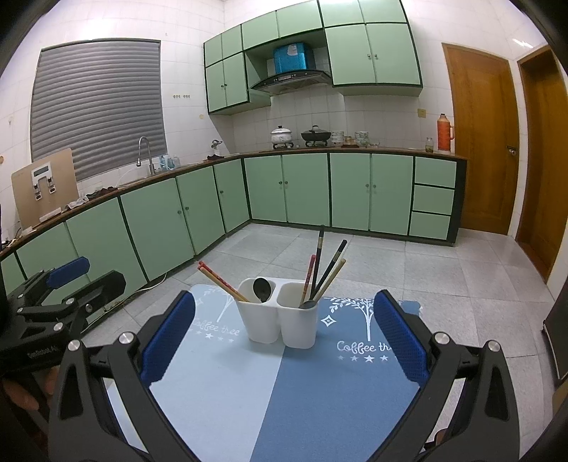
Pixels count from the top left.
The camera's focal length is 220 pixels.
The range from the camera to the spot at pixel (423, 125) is 165.7 centimeters.
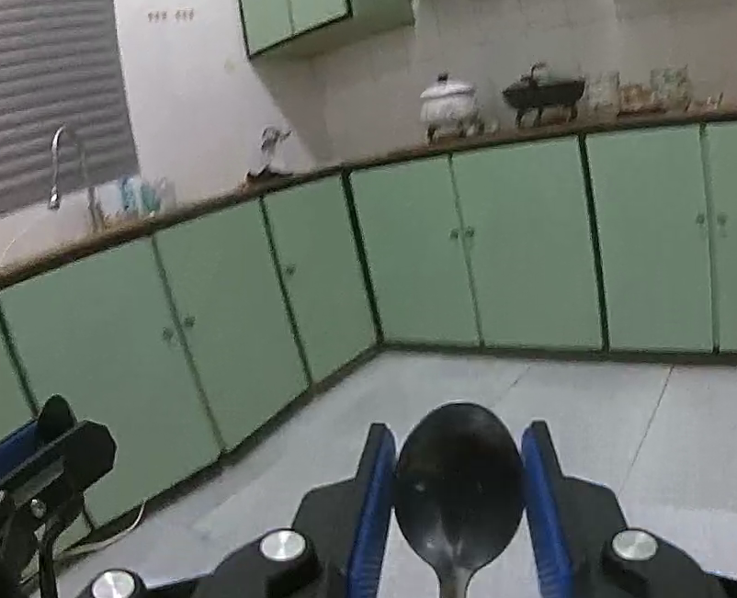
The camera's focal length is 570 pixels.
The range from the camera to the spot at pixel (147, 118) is 208.0 centimeters.
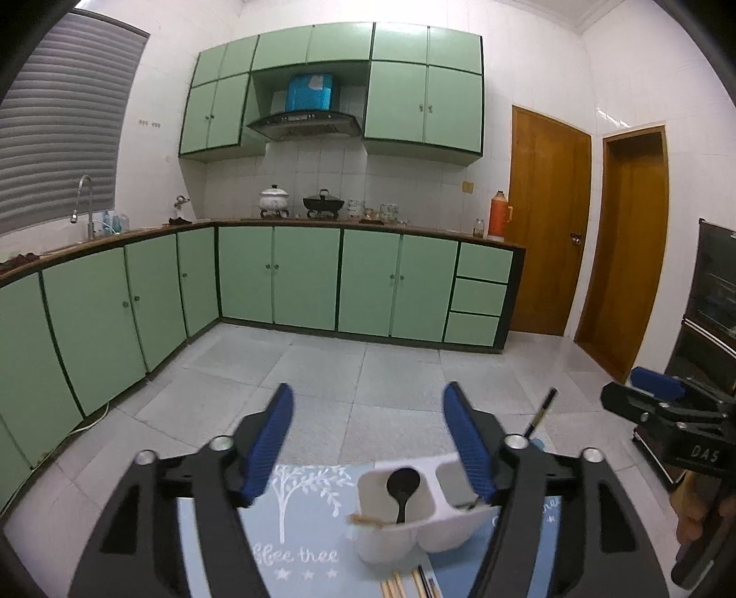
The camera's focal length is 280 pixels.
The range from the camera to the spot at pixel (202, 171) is 206.1 centimeters.
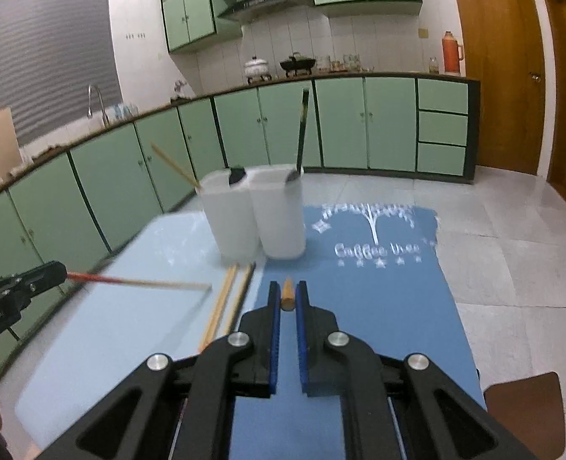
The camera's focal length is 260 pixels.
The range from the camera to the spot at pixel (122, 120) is 130.9 centimeters.
